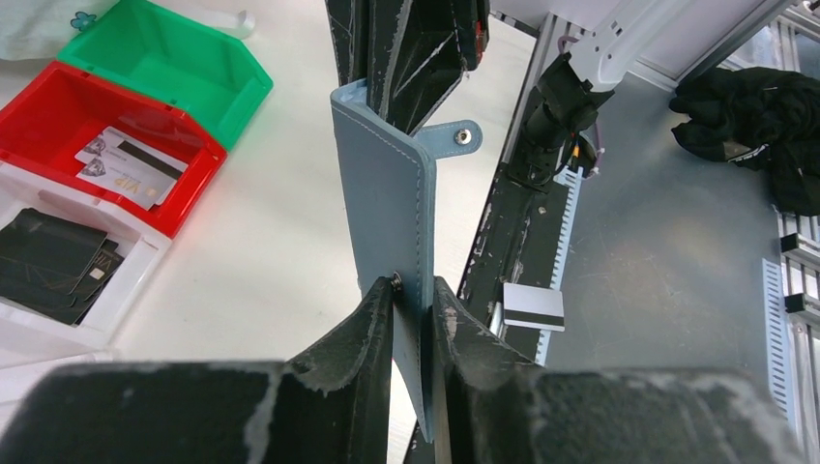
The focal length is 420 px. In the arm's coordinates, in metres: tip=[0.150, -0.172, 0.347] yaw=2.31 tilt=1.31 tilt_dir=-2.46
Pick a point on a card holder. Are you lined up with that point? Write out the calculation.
Card holder: at (385, 159)
Spot straight below the gripper: (411, 285)
Offset right in the picture ≈ -0.015 m
Offset up in the picture ≈ 0.030 m
Picture right, in the arm's axes = (cos(yaw), sin(yaw)) = (cos(2.31), sin(2.31)) = (-0.674, 0.739)
Picture up, in the arm's axes = (-sin(yaw), cos(yaw)) = (-0.739, -0.674)
Move = offset right × picture right + offset up × picture up = -0.015 × (-0.674, 0.739) + 0.030 × (-0.739, -0.674) = (-0.012, -0.031) m
New position = tip + move = (0.150, -0.172) + (-0.012, -0.031) = (0.138, -0.203) m
Distance to move = √((-0.012)² + (-0.031)²) = 0.033 m
Lined up (within 0.02 m)? 0.033 ≥ 0.02, so no
